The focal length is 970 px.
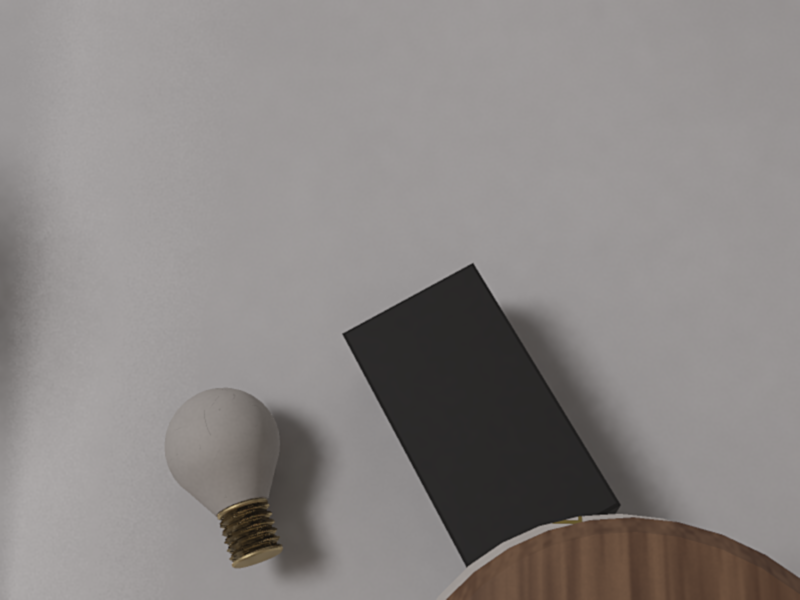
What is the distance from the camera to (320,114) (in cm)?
26.3

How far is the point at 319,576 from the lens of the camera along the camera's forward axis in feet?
0.728

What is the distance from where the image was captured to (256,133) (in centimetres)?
26.3

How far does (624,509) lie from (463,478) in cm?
4.4

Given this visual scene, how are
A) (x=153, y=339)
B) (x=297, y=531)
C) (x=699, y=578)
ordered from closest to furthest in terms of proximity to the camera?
(x=699, y=578) < (x=297, y=531) < (x=153, y=339)

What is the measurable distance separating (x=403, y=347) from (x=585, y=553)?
0.317 ft

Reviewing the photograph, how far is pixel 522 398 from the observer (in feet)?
0.660

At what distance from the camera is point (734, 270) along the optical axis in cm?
23.3

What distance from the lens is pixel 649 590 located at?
4.48 inches

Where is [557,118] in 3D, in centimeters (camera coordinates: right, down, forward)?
(4.1, -4.7, 25.3)

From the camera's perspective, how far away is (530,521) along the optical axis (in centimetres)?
19.3

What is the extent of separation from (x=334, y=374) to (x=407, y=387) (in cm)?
3.7

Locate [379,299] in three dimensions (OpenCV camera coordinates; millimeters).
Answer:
(-5, 0, 243)

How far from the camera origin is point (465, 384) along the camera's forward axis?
20.4 centimetres

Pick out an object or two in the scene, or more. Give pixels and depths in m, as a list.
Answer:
- block (476,416): 0.201 m

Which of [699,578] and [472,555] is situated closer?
[699,578]

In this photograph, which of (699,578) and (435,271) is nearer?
(699,578)

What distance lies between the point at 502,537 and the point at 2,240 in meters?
0.159
